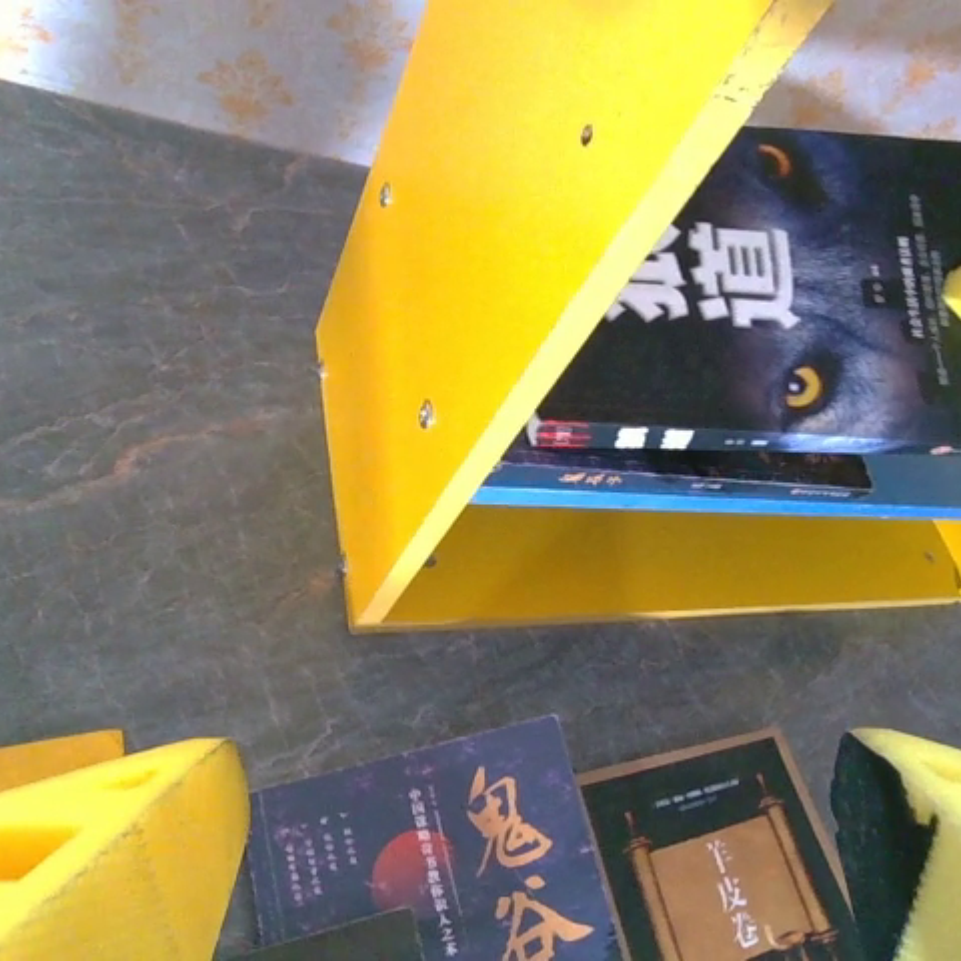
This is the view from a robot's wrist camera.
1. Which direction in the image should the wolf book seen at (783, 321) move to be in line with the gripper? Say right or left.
Left
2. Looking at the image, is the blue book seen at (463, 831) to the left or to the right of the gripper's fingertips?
Left
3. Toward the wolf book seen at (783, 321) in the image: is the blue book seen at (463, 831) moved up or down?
Up
